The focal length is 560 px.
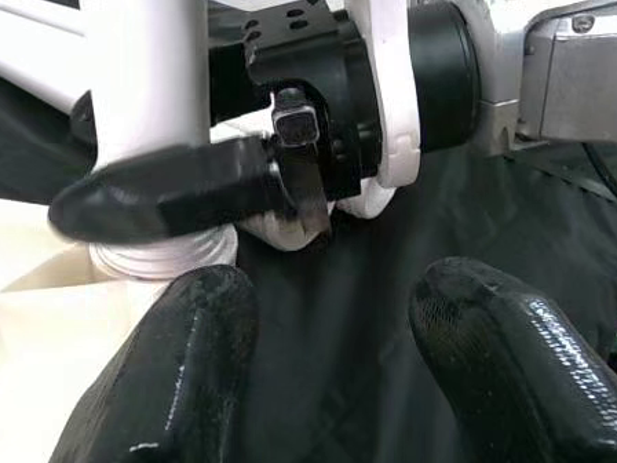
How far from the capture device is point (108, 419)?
60 millimetres

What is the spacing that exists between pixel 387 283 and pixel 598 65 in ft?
0.484

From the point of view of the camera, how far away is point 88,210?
16.3 centimetres

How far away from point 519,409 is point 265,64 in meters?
0.123

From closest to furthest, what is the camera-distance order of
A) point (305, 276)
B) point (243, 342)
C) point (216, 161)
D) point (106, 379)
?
1. point (106, 379)
2. point (243, 342)
3. point (216, 161)
4. point (305, 276)

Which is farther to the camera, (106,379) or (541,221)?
(541,221)

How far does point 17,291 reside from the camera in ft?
0.669

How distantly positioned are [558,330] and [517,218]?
301mm

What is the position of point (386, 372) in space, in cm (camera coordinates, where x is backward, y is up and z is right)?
(-23.2, -5.9, 3.3)

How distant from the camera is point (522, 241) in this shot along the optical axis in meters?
0.330

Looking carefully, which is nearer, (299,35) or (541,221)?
(299,35)

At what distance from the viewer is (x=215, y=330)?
0.077 m

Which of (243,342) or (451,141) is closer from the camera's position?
(243,342)

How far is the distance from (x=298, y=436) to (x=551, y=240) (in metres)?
0.209

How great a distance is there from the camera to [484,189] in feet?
1.245

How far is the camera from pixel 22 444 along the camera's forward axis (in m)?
0.182

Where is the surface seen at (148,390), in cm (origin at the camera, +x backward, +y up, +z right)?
(-6.2, -1.8, -1.8)

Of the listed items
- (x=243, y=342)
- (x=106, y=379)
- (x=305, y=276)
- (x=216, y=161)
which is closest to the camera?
(x=106, y=379)

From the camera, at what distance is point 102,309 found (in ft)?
0.644

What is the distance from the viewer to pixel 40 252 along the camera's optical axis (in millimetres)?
224

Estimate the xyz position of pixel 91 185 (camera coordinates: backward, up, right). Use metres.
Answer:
(-0.163, 0.014, -0.063)

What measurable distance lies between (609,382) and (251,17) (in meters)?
0.158

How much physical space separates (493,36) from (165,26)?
0.094 meters
